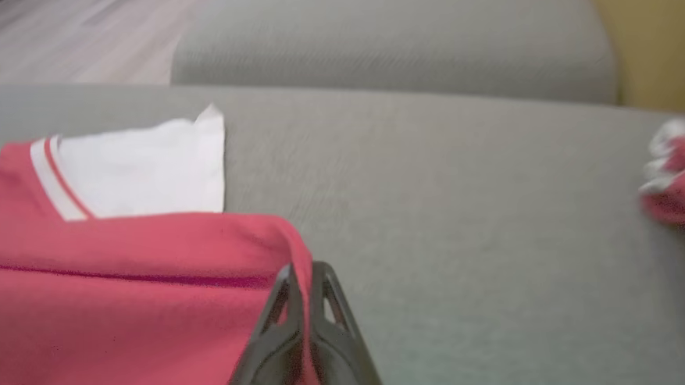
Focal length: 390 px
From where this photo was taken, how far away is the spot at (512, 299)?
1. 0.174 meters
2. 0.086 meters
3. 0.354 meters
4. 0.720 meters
1

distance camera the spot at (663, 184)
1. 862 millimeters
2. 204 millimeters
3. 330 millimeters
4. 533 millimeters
2

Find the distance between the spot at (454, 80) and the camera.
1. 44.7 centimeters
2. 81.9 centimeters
1

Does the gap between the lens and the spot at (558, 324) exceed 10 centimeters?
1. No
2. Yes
2

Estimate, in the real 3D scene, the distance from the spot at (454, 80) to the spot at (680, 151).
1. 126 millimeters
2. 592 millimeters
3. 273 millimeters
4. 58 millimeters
3

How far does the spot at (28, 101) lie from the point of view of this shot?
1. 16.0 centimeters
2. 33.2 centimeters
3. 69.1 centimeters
2

